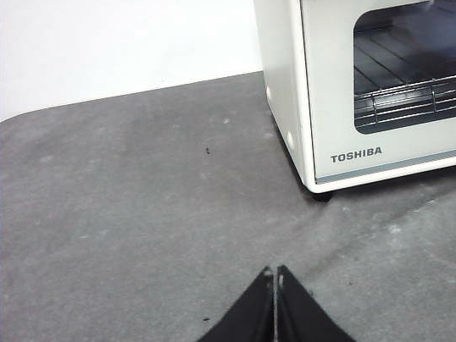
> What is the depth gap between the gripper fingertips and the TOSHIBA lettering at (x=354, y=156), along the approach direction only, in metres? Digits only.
0.181
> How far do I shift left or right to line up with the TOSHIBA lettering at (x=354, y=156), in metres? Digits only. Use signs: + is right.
0.063
